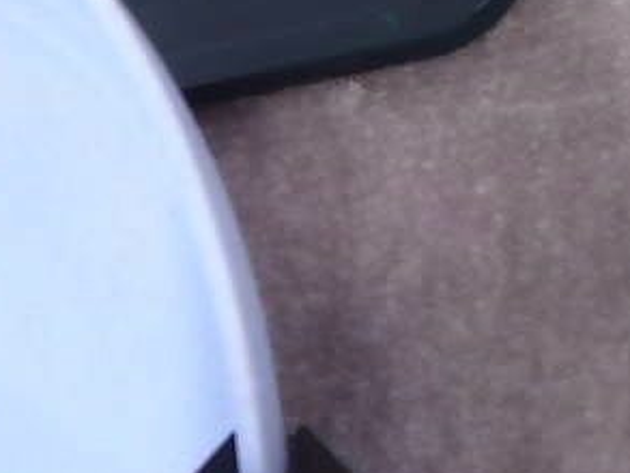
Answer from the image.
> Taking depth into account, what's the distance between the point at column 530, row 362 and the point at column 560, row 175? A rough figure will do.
approx. 4 centimetres
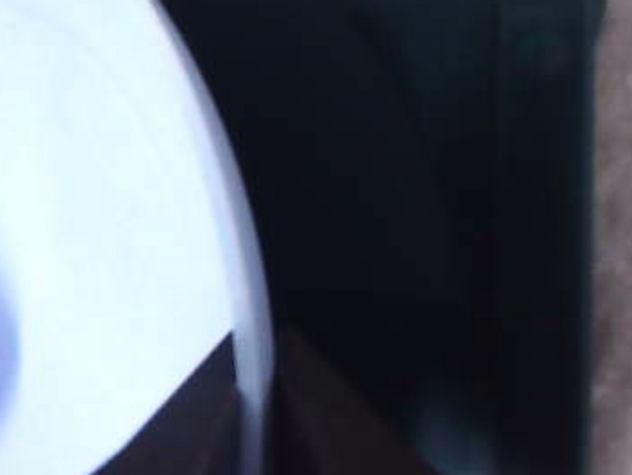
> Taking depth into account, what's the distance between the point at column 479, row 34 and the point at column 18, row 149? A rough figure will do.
approx. 9 centimetres
